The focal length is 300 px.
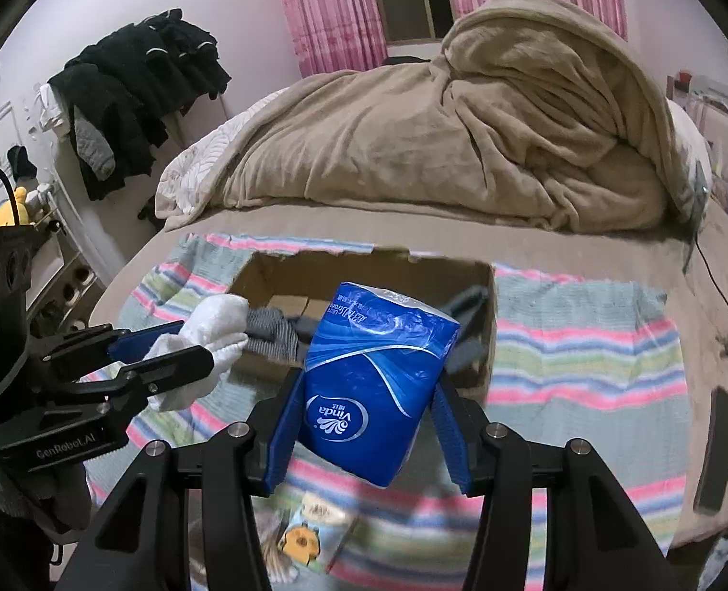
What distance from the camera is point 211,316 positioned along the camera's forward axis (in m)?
0.164

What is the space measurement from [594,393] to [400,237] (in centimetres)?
34.4

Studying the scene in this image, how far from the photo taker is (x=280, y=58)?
6.626 feet

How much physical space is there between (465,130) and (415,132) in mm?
81

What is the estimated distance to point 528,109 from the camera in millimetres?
327

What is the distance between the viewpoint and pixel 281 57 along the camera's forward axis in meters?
2.027

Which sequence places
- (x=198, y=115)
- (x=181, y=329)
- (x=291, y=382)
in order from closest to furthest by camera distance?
(x=291, y=382) → (x=181, y=329) → (x=198, y=115)

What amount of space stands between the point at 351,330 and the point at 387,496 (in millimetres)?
171

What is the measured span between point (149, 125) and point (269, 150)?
1301 mm

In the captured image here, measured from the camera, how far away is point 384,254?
0.878ft

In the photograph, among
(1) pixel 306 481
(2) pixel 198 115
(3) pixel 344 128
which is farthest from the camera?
(2) pixel 198 115

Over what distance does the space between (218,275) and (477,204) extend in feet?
1.419

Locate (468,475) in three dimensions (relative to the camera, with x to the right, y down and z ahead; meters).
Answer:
(0.027, 0.046, 0.062)

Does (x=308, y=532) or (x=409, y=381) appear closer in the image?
(x=409, y=381)

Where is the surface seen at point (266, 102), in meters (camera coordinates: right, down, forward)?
(-0.251, -0.496, 0.611)

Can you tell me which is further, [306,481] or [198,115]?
[198,115]

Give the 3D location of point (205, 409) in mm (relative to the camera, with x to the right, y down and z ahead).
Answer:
(-173, 124, 270)

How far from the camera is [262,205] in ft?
1.986

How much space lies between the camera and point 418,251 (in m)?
0.416

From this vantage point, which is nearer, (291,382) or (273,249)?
(291,382)

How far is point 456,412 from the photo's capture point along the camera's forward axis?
0.083 metres

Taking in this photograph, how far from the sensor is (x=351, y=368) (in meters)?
0.108

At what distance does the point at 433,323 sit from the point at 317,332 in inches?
1.85
